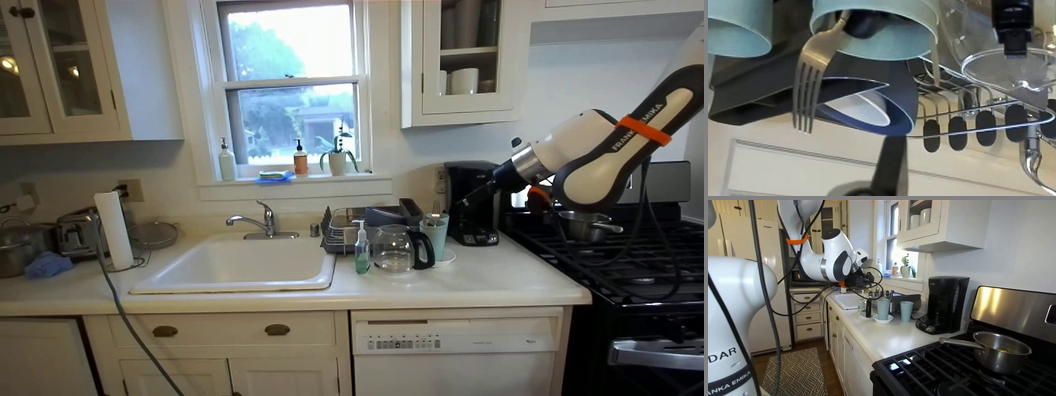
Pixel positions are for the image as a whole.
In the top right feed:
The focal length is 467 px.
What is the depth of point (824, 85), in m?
0.439
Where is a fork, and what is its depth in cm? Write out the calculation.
Pixel: (820, 58)
Endpoints: (793, 123), (830, 28)
Span in pixels = sqrt((830 - 793)^2 + (123 - 28)^2) = 102 px
Real span ≈ 7.3 cm
Distance = focal length * real span / span in pixels = 467 * 7.3 / 102 = 33.4 cm
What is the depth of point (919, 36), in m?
0.352
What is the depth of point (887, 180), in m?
0.127
